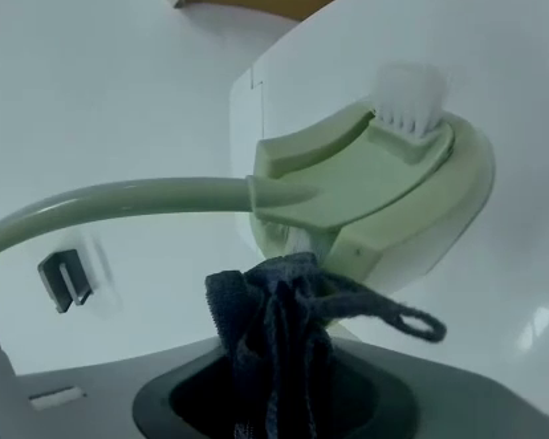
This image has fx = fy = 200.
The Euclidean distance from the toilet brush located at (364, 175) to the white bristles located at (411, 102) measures 1.6 inches.
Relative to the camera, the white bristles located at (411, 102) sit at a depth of 2.8 inches.
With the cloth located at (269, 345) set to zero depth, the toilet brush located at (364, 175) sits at 0.9 inches.
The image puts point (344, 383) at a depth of 2.5 inches.
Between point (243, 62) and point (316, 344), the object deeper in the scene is point (243, 62).
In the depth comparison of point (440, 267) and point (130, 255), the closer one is point (440, 267).
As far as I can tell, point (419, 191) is 2.9 inches from the camera.
